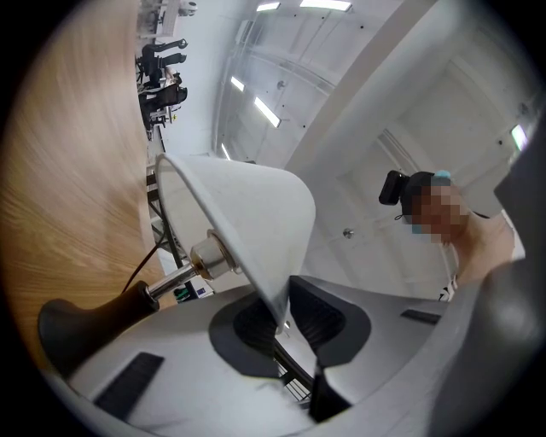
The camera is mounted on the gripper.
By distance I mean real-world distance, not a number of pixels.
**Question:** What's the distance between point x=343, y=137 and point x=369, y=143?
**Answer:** 82.5 cm

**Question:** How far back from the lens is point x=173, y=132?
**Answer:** 475.8 cm

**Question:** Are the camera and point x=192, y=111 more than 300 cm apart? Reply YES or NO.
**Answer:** YES

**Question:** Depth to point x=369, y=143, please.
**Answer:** 165.1 cm

